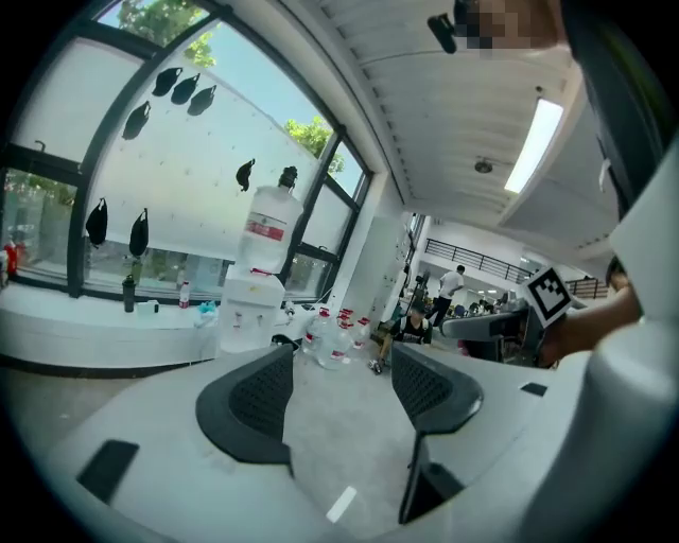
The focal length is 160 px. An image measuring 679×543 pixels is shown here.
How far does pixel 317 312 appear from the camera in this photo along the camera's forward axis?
6.368 feet

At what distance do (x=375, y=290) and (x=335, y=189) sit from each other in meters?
1.366

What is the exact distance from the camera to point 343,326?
1.519 meters

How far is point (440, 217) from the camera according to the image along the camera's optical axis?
9.470 ft

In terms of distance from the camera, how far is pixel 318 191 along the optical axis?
1595 mm

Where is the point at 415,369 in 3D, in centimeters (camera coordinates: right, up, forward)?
(3.6, -5.1, 6.9)

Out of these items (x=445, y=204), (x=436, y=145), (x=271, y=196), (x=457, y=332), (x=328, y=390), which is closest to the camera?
(x=457, y=332)

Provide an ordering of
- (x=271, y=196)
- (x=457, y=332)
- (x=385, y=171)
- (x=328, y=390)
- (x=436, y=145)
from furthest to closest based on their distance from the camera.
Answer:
1. (x=385, y=171)
2. (x=436, y=145)
3. (x=328, y=390)
4. (x=271, y=196)
5. (x=457, y=332)

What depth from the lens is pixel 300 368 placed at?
1.348 metres

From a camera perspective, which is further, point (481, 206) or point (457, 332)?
point (481, 206)

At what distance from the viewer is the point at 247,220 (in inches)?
28.31

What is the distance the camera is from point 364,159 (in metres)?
2.055

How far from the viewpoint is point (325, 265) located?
2285 millimetres

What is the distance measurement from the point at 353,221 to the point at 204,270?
1.931 meters

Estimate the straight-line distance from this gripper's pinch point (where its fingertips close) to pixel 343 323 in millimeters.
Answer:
1506

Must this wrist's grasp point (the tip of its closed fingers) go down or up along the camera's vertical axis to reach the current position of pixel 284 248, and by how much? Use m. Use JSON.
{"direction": "up", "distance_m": 0.165}

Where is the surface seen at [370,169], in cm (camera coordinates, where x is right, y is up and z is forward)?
(43.3, 156.3, 224.2)

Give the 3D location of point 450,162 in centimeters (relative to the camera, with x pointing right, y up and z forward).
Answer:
(149.0, 148.4, 173.8)

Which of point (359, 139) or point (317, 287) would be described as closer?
point (359, 139)

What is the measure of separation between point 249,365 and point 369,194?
255.9cm

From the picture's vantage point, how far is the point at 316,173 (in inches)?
61.00

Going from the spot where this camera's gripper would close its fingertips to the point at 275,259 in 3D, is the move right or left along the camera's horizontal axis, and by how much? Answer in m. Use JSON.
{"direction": "left", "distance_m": 0.360}

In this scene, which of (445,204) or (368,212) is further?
(445,204)

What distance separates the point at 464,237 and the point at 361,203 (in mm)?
7376

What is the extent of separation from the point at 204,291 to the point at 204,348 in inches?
18.04

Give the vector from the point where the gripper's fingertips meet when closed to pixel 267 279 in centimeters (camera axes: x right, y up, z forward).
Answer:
(-40.2, 0.0, 68.6)

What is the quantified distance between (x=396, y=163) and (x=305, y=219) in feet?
5.553
